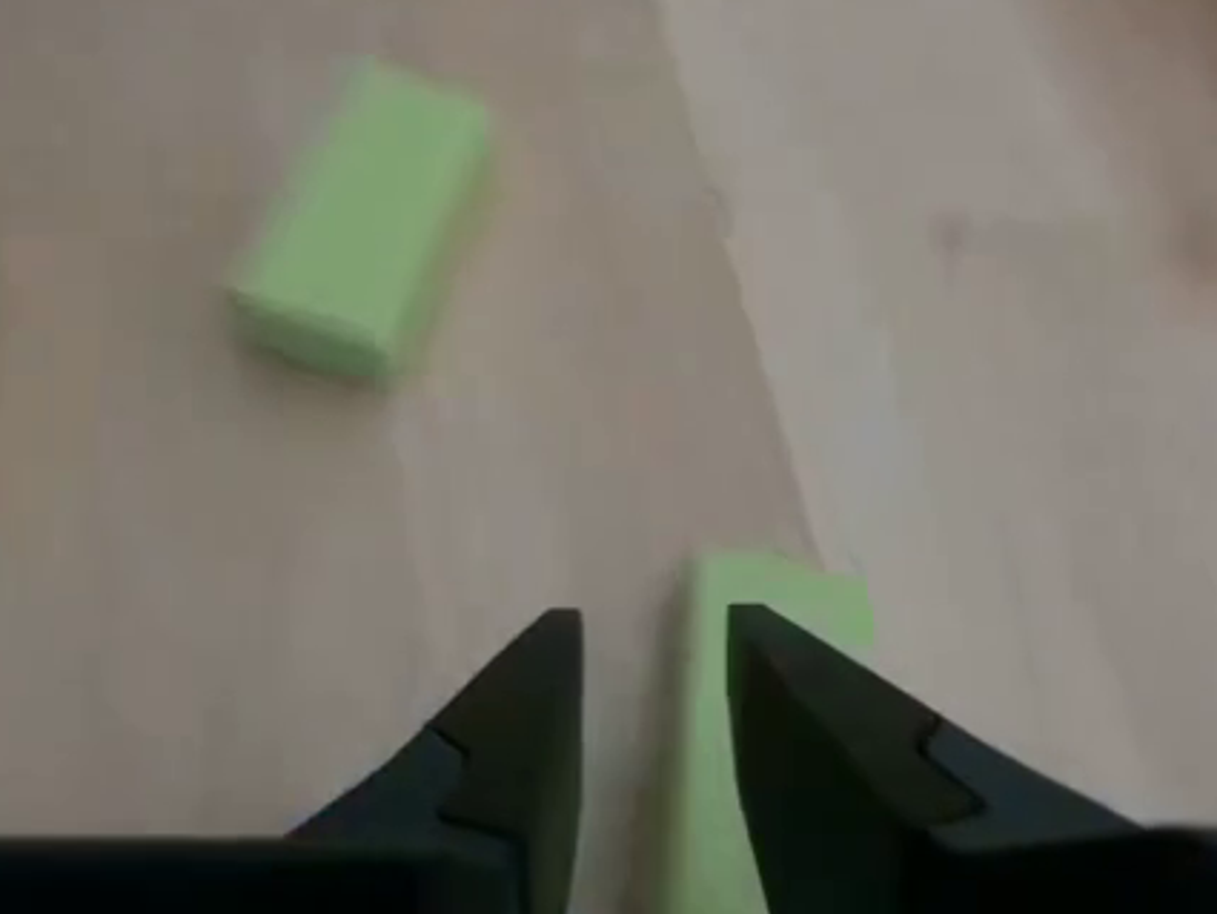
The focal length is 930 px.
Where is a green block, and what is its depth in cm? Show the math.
Position in the image: (339, 276)
Edge pixels: (289, 183), (443, 260)
Span in pixels = sqrt((443 - 289)^2 + (260 - 183)^2) = 172 px
Physical span: about 3.0 cm
Depth = focal length * physical span / span in pixels = 930 * 3.0 / 172 = 16.2 cm
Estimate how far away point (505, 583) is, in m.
0.154
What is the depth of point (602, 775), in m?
0.143
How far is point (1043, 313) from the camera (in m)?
0.192
